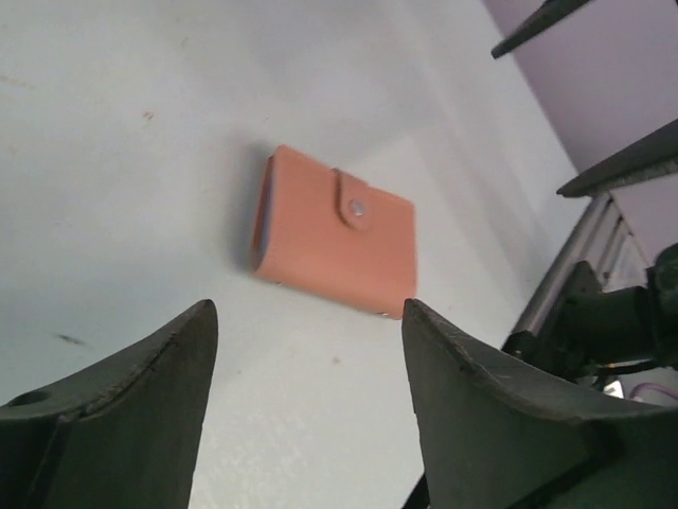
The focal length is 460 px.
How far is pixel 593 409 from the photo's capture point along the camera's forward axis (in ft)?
0.204

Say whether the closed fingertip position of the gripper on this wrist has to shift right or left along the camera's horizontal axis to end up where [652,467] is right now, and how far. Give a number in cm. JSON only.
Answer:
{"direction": "right", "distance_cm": 4.1}

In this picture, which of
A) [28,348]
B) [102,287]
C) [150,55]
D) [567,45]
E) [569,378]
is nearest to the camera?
[28,348]

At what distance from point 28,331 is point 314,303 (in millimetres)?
138

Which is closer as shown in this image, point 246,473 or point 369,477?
point 246,473

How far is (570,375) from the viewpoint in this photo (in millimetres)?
403

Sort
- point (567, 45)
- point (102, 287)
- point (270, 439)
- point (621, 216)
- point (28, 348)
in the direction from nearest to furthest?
point (28, 348) < point (102, 287) < point (270, 439) < point (567, 45) < point (621, 216)

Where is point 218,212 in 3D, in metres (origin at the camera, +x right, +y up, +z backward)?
(-0.063, 0.022, -0.233)

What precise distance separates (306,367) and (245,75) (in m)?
0.177

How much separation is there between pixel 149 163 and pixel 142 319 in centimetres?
7.6

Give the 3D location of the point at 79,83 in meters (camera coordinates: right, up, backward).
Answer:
(-0.121, 0.080, -0.205)

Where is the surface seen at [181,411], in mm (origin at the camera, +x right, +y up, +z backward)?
(-38, -38, -107)

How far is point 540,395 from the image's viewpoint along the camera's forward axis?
0.074 m

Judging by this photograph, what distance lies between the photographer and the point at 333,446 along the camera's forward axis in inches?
9.21

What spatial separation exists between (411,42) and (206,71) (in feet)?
0.793

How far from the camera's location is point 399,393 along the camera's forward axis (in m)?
0.277

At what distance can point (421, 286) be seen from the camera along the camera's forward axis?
12.72 inches

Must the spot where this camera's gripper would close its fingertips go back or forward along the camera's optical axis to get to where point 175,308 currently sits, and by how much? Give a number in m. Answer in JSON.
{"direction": "forward", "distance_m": 0.053}

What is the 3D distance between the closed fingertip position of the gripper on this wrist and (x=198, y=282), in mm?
86

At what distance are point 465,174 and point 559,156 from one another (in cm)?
24.4

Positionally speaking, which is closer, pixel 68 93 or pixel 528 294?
pixel 68 93

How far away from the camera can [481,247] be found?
0.393 metres

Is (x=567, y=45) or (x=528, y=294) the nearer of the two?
(x=528, y=294)

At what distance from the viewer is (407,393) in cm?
28.1

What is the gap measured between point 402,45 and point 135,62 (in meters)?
0.263

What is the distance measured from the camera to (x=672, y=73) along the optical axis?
573 millimetres

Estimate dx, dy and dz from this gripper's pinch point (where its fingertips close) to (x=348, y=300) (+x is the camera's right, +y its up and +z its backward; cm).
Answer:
(1.5, -0.7, -10.6)
